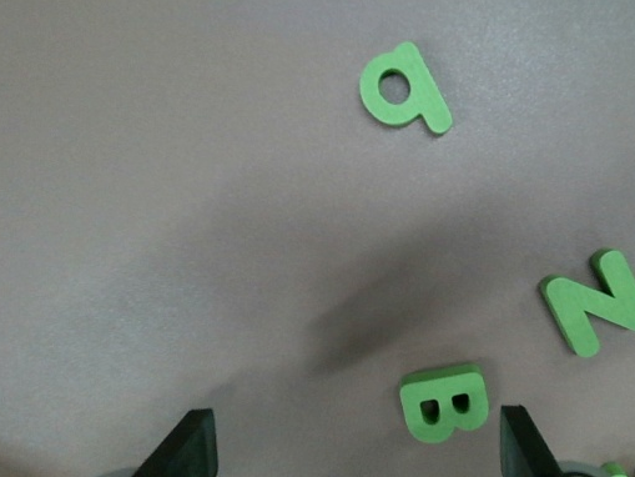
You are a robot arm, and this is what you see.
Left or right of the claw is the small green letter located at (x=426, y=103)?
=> Right.
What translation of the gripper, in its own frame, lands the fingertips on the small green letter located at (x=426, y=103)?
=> 2.3 centimeters right, 10.5 centimeters up, 1.0 centimeters forward.
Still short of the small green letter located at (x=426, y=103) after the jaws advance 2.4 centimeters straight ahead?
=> no
